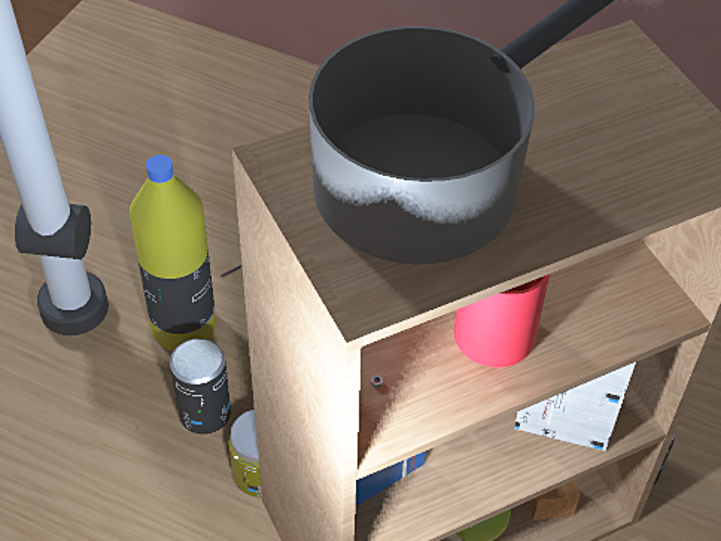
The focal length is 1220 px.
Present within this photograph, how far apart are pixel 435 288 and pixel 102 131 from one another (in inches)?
42.47

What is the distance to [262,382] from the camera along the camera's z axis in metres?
1.224

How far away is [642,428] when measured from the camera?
1310mm

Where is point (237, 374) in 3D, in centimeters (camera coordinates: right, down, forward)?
(-16.1, 13.6, 159.5)

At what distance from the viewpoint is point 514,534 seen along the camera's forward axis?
4.741 feet

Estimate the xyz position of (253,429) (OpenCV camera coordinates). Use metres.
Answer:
(-0.125, 0.187, 1.431)

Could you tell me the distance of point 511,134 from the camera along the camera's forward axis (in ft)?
3.204

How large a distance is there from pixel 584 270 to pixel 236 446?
1.556 ft

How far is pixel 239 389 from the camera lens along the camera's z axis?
158.0cm

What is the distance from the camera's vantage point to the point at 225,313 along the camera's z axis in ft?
5.437

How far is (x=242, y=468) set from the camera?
1.434 metres

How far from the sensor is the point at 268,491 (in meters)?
1.409

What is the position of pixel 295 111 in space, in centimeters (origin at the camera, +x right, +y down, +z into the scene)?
(-10.2, -25.0, 191.1)

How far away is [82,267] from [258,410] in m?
0.406

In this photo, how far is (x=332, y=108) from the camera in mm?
981

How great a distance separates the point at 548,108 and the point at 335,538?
0.447m
